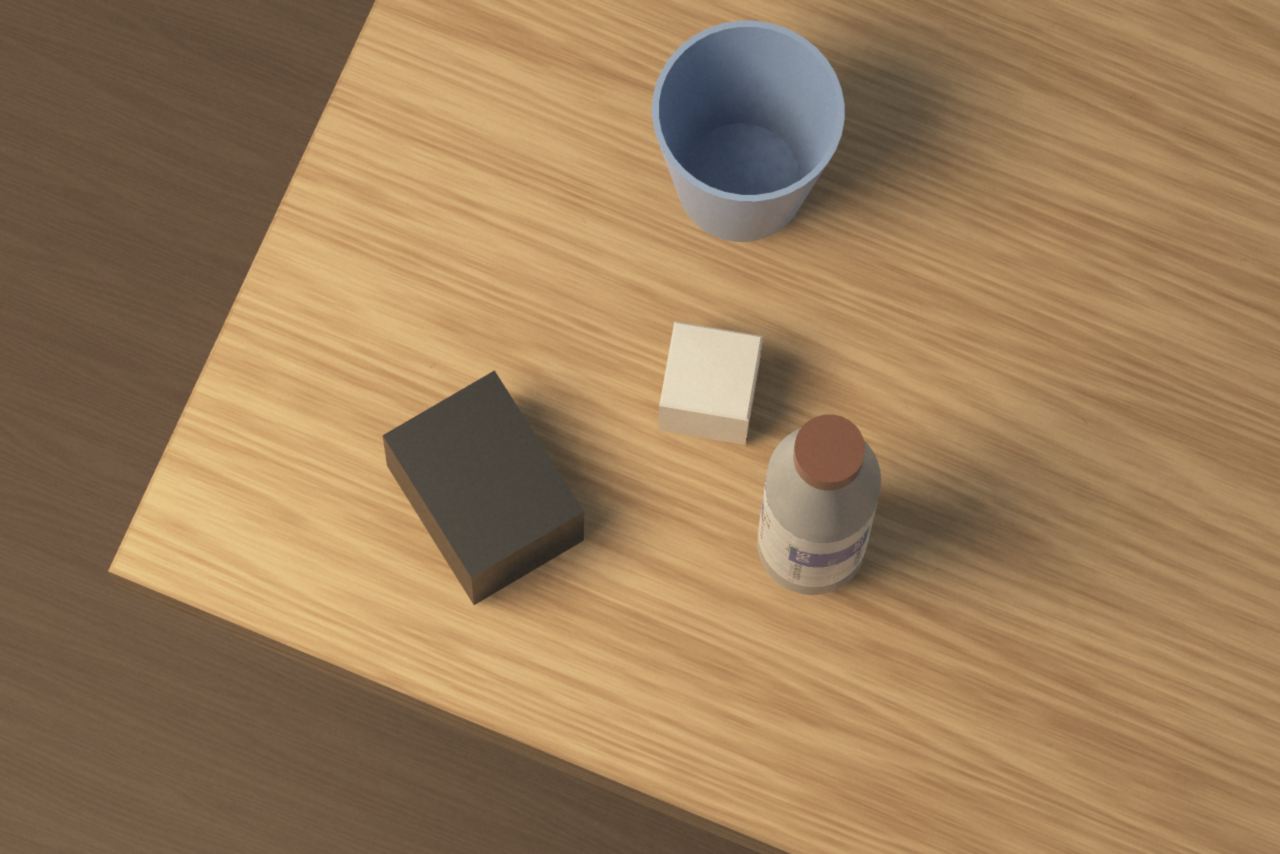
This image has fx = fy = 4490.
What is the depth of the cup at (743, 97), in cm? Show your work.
True span ≈ 9.8 cm
Edges: (716, 25), (789, 221)
Span in the image = √((789 - 716)² + (221 - 25)²) = 209 px
Distance from the camera = focal length × true span / span in the image = 4490 × 9.8 / 209 = 210.5 cm
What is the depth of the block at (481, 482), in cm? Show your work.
True span ≈ 8.7 cm
Edges: (434, 406), (535, 568)
Span in the image = √((535 - 434)² + (568 - 406)²) = 191 px
Distance from the camera = focal length × true span / span in the image = 4490 × 8.7 / 191 = 204.5 cm
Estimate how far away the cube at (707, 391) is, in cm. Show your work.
True span ≈ 5.1 cm
Edges: (700, 436), (718, 329)
Span in the image = √((718 - 700)² + (436 - 329)²) = 109 px
Distance from the camera = focal length × true span / span in the image = 4490 × 5.1 / 109 = 210.1 cm
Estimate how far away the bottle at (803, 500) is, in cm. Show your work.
True span ≈ 4.8 cm
Edges: (764, 492), (873, 516)
Span in the image = √((873 - 764)² + (516 - 492)²) = 112 px
Distance from the camera = focal length × true span / span in the image = 4490 × 4.8 / 112 = 192.4 cm
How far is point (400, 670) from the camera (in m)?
2.027
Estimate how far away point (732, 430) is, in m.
2.040
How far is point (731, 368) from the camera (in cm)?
202.7
